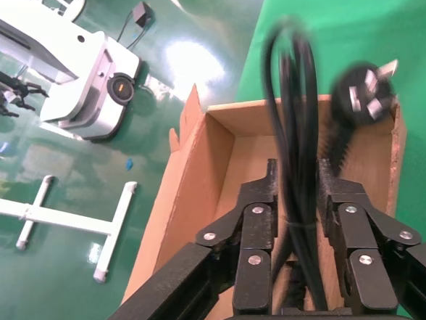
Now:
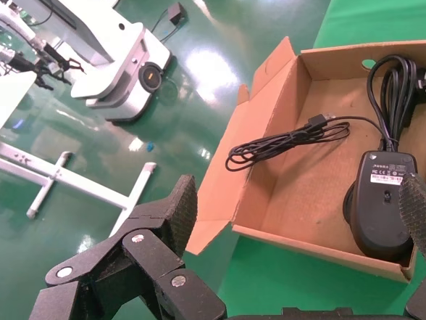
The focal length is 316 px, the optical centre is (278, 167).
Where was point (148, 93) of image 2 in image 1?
[121, 106]
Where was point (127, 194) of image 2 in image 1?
[110, 220]
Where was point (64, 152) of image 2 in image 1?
[46, 176]
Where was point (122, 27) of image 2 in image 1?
[81, 39]
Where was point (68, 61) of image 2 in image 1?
[26, 86]
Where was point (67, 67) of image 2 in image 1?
[25, 92]
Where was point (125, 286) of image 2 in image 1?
on the gripper
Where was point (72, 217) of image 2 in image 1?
[61, 245]
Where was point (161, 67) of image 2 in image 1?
[132, 76]
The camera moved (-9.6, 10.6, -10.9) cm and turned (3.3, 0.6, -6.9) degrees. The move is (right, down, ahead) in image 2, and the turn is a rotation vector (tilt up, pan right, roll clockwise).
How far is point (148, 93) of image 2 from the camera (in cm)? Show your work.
Same point in image 1: (121, 106)
Lens distortion: small
Without the rotation = (121, 106) rotated by (-3.3, -0.6, 6.9) degrees = (126, 106)
Disparity in x = 126 - 148 = -22 px
Pixels from centre = 126 - 278 = -152 px
Depth = (focal length * move right - pixels from centre * move ahead) / disparity = (316 * (-9.6) - (-152) * (-10.9)) / (-22) = (-3033.6 - 1656.8) / (-22) = -4690.4 / (-22) = 213.2 cm
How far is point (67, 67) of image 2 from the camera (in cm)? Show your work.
Same point in image 1: (25, 92)
Lens distortion: small
Without the rotation = (25, 92) rotated by (-3.3, -0.6, 6.9) degrees = (33, 81)
Disparity in x = 33 - 67 = -34 px
Pixels from centre = 33 - 278 = -245 px
Depth = (focal length * move right - pixels from centre * move ahead) / disparity = (316 * (-9.6) - (-245) * (-10.9)) / (-34) = (-3033.6 - 2670.5) / (-34) = -5704.1 / (-34) = 167.8 cm
